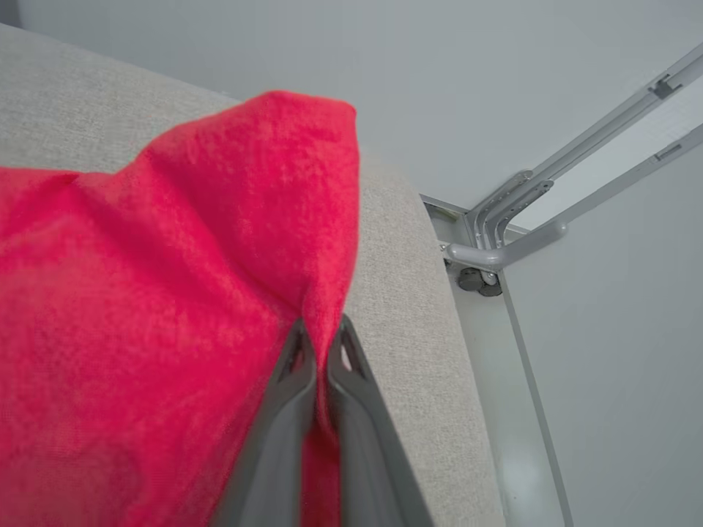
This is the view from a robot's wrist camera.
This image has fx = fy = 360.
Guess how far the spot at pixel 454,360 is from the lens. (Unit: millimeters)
264
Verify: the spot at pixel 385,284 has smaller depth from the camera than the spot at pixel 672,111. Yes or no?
yes
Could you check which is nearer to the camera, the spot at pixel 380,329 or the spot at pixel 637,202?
spot at pixel 380,329
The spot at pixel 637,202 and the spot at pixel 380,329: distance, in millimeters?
651
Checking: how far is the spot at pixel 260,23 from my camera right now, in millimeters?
522
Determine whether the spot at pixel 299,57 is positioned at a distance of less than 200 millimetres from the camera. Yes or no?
no
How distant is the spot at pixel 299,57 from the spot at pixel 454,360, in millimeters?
519
